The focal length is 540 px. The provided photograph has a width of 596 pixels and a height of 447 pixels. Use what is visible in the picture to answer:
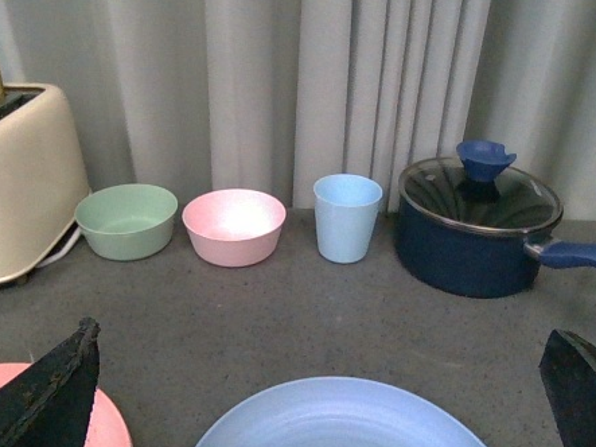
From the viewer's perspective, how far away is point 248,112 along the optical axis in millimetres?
657

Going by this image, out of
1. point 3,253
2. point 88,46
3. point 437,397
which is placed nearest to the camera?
point 437,397

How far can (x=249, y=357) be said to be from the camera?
0.48 metres

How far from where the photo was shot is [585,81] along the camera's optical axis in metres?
0.67

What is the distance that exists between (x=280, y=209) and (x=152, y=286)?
171 millimetres

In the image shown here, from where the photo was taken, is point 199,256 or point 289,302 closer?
point 289,302

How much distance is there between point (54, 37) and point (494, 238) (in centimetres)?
55.5

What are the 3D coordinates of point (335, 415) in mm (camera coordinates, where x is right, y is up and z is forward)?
(29, -148, 414)

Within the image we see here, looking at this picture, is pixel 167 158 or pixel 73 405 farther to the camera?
pixel 167 158

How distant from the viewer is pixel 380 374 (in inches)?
18.54

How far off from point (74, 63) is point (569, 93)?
61.9cm

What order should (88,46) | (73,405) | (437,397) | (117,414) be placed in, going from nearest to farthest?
1. (73,405)
2. (117,414)
3. (437,397)
4. (88,46)

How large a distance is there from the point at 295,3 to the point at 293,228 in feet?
0.87

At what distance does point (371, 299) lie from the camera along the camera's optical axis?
56.0 centimetres

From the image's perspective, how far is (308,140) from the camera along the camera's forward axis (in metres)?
0.68

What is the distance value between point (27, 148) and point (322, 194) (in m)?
0.33

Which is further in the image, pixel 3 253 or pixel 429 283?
pixel 429 283

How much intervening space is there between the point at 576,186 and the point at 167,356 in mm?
574

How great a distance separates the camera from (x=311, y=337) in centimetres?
50.7

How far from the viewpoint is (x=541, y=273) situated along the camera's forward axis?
610 mm

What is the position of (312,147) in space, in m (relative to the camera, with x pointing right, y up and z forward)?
(0.018, 0.096, 0.681)

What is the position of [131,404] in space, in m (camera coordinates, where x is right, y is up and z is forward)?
(-0.136, -0.147, 0.428)

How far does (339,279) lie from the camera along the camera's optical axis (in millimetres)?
588
